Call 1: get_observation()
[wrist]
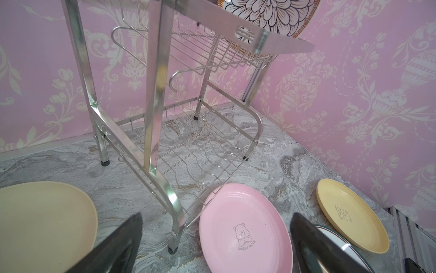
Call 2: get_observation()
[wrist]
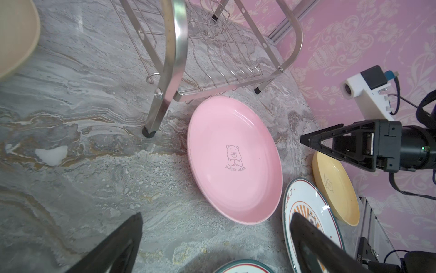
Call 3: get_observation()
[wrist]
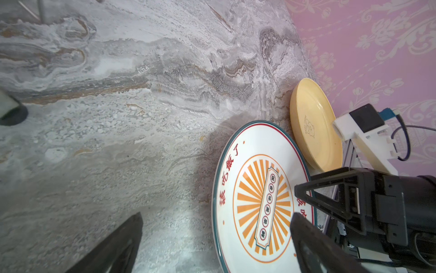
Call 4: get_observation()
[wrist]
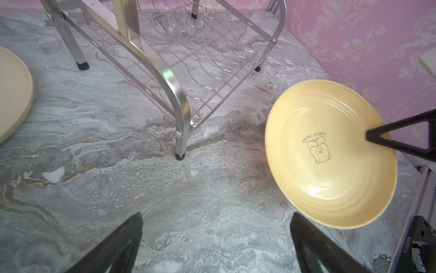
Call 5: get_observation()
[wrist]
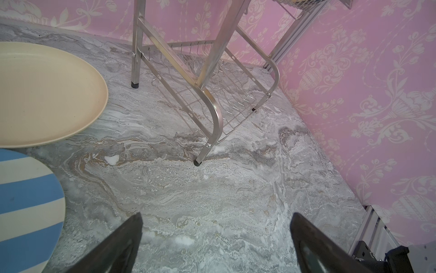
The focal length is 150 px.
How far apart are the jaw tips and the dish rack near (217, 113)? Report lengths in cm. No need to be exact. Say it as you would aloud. Sixteen centimetres.
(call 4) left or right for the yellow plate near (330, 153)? Right.
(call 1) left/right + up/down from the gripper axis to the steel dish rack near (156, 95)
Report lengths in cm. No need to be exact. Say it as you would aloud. Left: five centimetres, then up: five centimetres.
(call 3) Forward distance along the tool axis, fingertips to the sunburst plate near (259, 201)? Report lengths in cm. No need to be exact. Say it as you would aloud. Eight centimetres.
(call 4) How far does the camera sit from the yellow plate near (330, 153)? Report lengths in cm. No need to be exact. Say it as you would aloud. Twenty-four centimetres.
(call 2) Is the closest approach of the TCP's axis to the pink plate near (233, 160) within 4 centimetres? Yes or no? No.
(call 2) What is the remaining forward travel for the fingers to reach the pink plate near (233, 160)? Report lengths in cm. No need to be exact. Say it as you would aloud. Sixteen centimetres.
